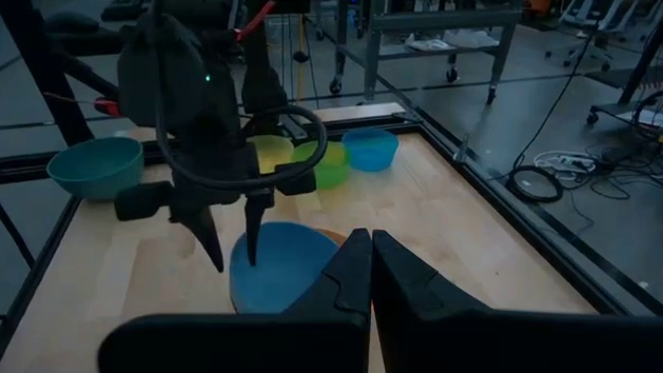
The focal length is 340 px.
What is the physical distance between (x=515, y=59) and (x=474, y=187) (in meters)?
4.207

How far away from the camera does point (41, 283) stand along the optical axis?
0.468 meters

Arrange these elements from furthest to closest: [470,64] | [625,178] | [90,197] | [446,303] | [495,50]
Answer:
[470,64]
[495,50]
[625,178]
[90,197]
[446,303]

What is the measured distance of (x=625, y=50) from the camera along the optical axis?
14.053 ft

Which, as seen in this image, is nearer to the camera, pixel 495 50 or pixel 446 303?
pixel 446 303

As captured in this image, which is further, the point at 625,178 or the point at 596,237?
the point at 625,178

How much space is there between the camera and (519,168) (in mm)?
2039

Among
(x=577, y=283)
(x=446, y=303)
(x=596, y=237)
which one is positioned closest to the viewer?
(x=446, y=303)

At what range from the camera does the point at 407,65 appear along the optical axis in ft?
12.448

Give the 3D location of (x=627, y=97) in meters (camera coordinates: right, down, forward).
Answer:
(2.393, -0.720, 2.723)

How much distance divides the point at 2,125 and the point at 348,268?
3.350 meters

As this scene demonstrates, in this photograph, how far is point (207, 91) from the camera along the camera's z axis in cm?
25.3

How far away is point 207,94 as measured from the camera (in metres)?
0.254

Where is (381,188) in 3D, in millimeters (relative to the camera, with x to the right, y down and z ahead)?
(95, 3, 657)

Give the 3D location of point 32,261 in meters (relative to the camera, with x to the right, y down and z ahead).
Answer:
(-0.452, 0.114, 0.514)

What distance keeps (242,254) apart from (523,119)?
2.924 meters

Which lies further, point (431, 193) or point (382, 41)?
point (382, 41)

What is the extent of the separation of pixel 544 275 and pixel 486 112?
2.665 metres

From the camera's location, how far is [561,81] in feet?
11.400

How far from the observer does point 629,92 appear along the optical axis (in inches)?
106.16

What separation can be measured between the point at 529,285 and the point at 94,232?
2.193ft

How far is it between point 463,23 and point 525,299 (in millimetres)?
2605

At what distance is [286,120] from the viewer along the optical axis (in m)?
0.822
